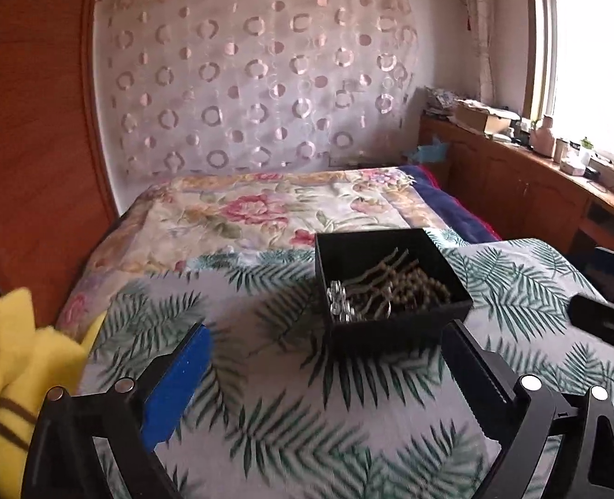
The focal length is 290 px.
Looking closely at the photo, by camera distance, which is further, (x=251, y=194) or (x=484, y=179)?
(x=484, y=179)

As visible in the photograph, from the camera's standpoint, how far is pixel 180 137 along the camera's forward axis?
1796 mm

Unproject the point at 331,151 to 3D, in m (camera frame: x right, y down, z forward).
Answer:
(0.180, -0.745, 2.076)

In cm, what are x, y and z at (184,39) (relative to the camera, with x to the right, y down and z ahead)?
(-86.1, -140.5, 140.4)

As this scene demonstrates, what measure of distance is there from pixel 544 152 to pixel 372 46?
1371 millimetres

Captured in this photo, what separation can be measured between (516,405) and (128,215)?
1344mm

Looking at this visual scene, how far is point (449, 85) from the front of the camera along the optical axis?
6.084 feet

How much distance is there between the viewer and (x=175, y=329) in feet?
0.889

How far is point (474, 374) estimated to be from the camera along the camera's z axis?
75 mm

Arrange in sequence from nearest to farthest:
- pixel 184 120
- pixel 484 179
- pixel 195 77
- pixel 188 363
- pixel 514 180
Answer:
pixel 188 363
pixel 514 180
pixel 484 179
pixel 195 77
pixel 184 120

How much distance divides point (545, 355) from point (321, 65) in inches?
80.58

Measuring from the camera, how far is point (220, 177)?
1.368 meters

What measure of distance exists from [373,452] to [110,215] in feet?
4.374

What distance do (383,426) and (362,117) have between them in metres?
2.110

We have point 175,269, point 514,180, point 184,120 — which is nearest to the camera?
point 175,269

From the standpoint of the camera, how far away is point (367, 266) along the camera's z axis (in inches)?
12.70

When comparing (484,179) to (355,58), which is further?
(355,58)

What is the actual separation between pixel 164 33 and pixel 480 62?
225.6 centimetres

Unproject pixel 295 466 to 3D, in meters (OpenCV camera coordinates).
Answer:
(-0.011, 0.157, 0.162)

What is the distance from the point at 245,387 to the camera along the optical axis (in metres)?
0.220

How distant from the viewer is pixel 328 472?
157mm

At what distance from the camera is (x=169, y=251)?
835 millimetres

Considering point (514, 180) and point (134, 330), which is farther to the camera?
point (514, 180)
